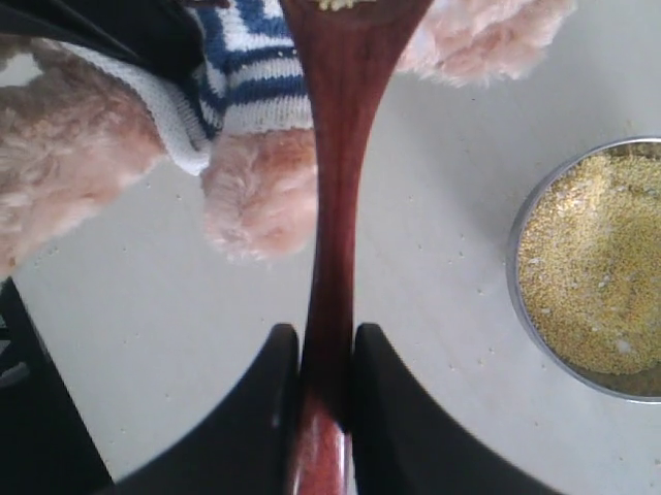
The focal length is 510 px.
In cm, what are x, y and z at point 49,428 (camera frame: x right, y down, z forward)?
(-19.0, 13.8, 35.0)

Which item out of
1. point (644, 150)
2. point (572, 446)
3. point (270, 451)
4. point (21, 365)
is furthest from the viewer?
point (21, 365)

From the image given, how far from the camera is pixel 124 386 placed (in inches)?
13.76

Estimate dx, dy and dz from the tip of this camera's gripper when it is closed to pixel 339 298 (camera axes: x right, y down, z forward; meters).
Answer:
(0.003, -0.017, -0.018)

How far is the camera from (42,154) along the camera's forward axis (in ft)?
0.574

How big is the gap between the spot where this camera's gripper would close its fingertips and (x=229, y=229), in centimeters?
6.9

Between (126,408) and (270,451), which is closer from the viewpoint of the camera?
(270,451)

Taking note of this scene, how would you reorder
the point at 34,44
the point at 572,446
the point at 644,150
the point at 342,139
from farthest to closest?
the point at 572,446 → the point at 644,150 → the point at 34,44 → the point at 342,139

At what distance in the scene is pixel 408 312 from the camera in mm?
338

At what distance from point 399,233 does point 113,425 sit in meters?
0.234

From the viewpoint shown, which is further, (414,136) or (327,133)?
(414,136)

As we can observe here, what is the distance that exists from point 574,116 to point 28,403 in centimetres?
41.3

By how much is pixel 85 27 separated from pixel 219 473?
0.165m

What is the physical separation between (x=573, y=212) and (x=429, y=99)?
0.385ft

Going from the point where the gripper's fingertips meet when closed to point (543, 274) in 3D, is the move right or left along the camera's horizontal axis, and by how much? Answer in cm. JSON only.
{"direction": "right", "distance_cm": 12.0}

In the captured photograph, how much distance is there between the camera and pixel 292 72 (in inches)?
7.43

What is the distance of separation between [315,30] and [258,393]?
0.069m

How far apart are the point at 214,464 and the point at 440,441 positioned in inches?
1.23

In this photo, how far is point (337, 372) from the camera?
0.102m

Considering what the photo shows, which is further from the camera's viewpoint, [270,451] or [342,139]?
[342,139]

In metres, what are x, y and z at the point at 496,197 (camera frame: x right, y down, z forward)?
(0.110, -0.019, 0.335)

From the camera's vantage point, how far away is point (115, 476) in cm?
34.8

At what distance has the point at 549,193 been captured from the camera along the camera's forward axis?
28.6cm

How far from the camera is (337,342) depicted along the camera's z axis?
4.02 inches

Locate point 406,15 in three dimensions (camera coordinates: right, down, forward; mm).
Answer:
(16, -42, 103)

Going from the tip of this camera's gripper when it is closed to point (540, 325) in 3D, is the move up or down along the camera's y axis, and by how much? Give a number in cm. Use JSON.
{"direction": "down", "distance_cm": 2.3}

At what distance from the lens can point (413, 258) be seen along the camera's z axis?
1.112 feet
